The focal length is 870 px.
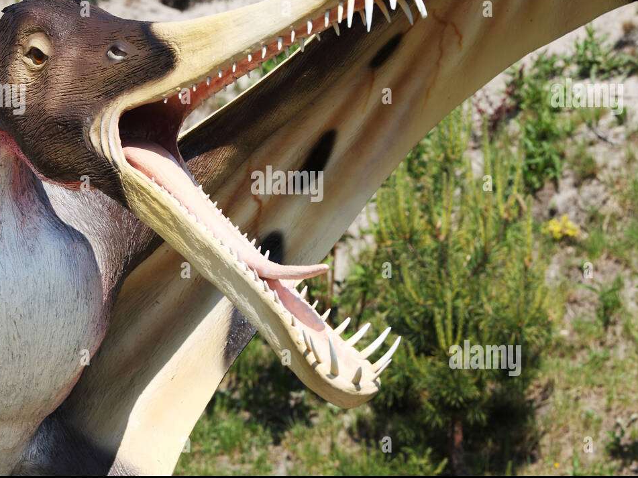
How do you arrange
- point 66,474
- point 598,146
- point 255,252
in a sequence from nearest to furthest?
point 255,252 < point 66,474 < point 598,146

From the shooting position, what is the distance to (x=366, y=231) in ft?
14.0

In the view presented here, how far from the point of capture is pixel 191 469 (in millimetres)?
3859

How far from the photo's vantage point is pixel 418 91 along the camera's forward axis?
2097 mm

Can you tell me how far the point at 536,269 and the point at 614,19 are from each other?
2.33 meters

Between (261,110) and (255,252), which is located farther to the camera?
(261,110)

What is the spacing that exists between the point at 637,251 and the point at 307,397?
1.85 metres

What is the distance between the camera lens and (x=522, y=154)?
4.64m

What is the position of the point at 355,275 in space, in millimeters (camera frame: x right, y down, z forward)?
(184, 188, 4435)

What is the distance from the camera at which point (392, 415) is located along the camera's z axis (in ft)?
13.7

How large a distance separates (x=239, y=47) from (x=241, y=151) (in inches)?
22.7

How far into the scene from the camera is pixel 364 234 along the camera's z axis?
4580mm

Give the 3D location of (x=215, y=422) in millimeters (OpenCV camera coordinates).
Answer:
(-509, 898, 4241)

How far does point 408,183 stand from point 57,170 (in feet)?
8.73

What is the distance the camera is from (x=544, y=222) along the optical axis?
4802 mm

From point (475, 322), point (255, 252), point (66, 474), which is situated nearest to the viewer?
point (255, 252)

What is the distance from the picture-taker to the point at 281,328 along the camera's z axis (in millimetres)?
1410

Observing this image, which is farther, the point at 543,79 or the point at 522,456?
the point at 543,79

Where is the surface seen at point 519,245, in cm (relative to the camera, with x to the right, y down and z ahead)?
(95, 3, 413)

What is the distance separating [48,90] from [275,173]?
0.67 metres

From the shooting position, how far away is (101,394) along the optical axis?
2019 millimetres

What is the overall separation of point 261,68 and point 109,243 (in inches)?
95.0

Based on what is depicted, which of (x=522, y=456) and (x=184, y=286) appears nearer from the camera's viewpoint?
(x=184, y=286)
